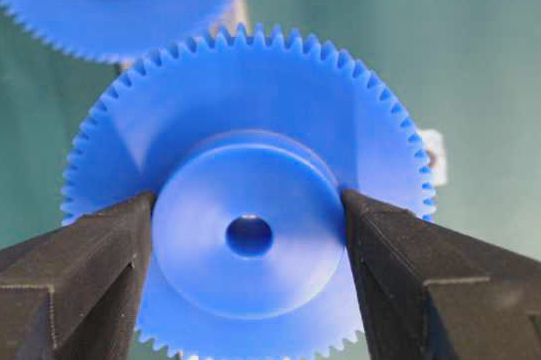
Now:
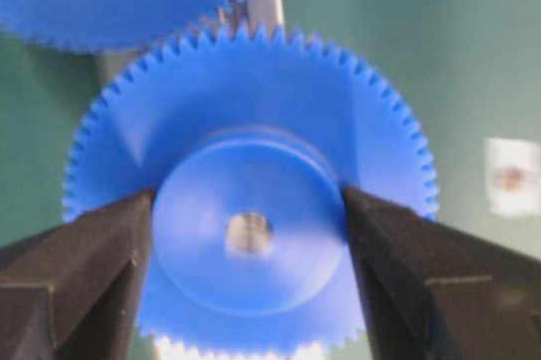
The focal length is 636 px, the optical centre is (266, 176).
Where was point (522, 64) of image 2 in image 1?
[416, 74]
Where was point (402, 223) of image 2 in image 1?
on the gripper
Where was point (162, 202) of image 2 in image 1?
moved
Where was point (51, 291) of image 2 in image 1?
on the gripper
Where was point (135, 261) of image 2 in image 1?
moved
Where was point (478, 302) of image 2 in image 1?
on the gripper
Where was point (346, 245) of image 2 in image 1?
moved
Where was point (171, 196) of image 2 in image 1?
moved
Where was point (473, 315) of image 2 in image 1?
on the gripper
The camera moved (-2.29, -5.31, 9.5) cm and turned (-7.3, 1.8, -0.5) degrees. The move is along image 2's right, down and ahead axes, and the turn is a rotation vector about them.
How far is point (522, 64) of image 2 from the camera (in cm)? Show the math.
Same point in image 1: (416, 74)
Lens distortion: small
Without the rotation = (416, 74) rotated by (7.3, -1.8, 0.5) degrees = (400, -9)
Shift in x = 400 - 522 = -122 px
Pixels from centre = 400 - 266 = 134 px
Depth = (focal length · move right - pixels from centre · move ahead) / shift = (636 · (-2.29) - 134 · 9.5) / (-122) = (-1456.44 - 1273) / (-122) = -2729.44 / (-122) = 22.4 cm
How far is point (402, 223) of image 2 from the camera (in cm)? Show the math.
Same point in image 1: it moves with the camera, so can't triangulate
Depth ≈ 12.6 cm
